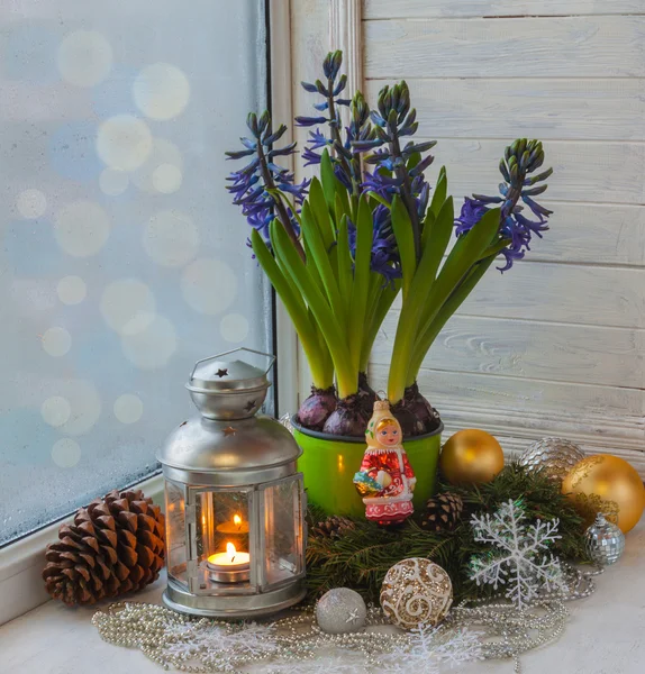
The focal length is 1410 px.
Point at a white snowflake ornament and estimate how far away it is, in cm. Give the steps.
Location: (516, 554)
Opposite edges: (489, 515), (539, 591)
Span in pixels = √((539 − 489)² + (591 − 515)²) = 91 px
Physical span ≈ 7.6 cm
Depth = focal length × physical span / span in pixels = 1410 × 7.6 / 91 = 117.8 cm
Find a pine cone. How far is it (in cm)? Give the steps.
Location: (107, 549)
Opposite edges: (48, 592), (160, 510)
Span in pixels = √((160 − 48)² + (592 − 510)²) = 139 px
Physical span ≈ 11.4 cm
Depth = focal length × physical span / span in pixels = 1410 × 11.4 / 139 = 115.6 cm
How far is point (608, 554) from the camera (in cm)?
121.4
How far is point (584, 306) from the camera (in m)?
1.42
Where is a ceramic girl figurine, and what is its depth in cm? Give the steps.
Location: (385, 470)
Opposite edges: (381, 400), (389, 524)
Span in pixels = √((389 − 381)² + (524 − 400)²) = 124 px
Physical span ≈ 10.3 cm
Depth = focal length × physical span / span in pixels = 1410 × 10.3 / 124 = 117.1 cm
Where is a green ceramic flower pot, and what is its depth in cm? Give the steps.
Location: (345, 462)
Opposite edges: (298, 468), (436, 466)
Span in pixels = √((436 − 298)² + (468 − 466)²) = 138 px
Physical span ≈ 12.2 cm
Depth = focal length × physical span / span in pixels = 1410 × 12.2 / 138 = 124.7 cm
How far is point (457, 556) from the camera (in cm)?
117.9
